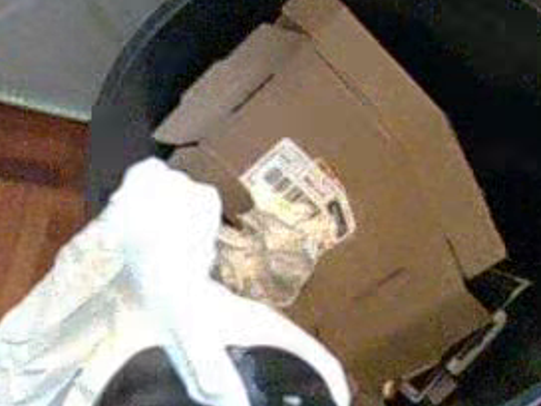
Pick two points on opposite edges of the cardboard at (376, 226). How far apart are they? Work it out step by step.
True size ≈ 22.1 cm
Opposite edges: (234, 52), (467, 337)
Size in the image = √((467 − 234)² + (337 − 52)²) = 368 px
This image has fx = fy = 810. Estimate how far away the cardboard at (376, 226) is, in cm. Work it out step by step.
Distance from the camera = focal length × true size / size in the image = 810 × 22.1 / 368 = 48.6 cm
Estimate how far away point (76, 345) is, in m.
0.111
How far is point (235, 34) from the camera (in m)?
0.489
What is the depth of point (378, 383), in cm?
50.4
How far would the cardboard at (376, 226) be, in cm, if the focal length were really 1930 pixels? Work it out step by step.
Distance from the camera = focal length × true size / size in the image = 1930 × 22.1 / 368 = 115.9 cm
